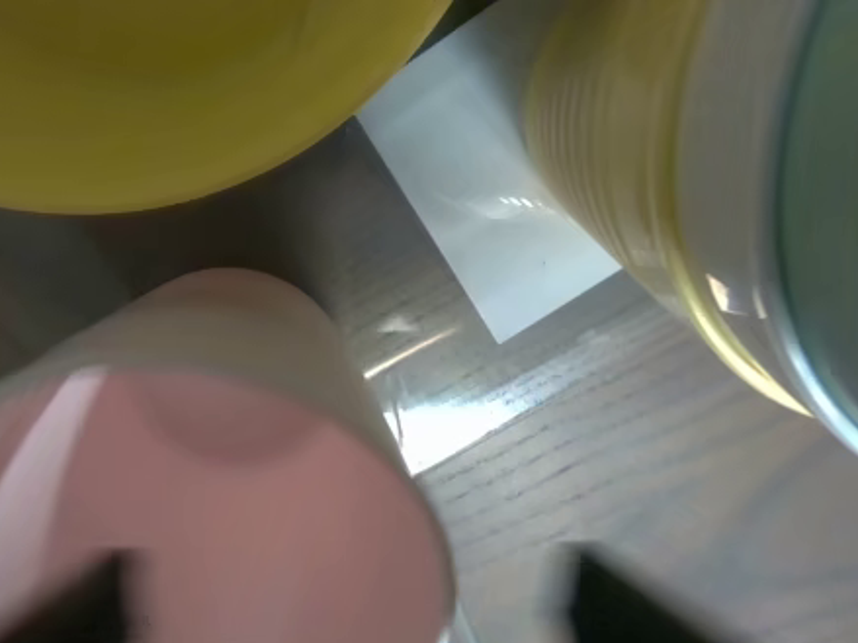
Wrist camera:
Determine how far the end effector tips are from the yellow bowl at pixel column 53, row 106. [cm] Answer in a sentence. It measures 9.2 cm.
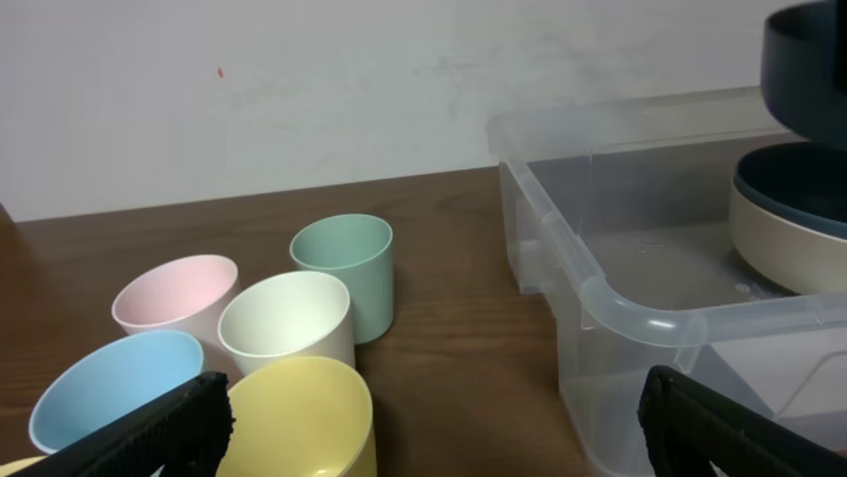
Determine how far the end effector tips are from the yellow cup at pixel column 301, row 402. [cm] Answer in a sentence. It measures 15.5 cm.
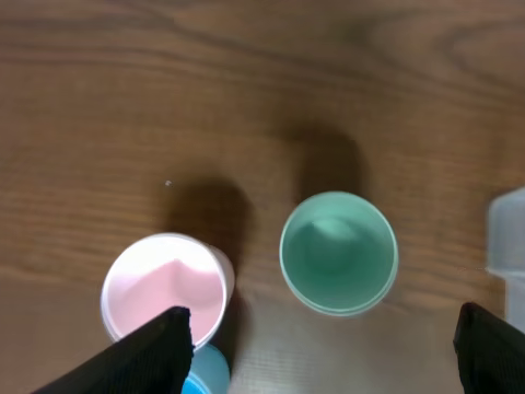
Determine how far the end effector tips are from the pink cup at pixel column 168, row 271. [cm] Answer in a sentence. It measures 22.2 cm.
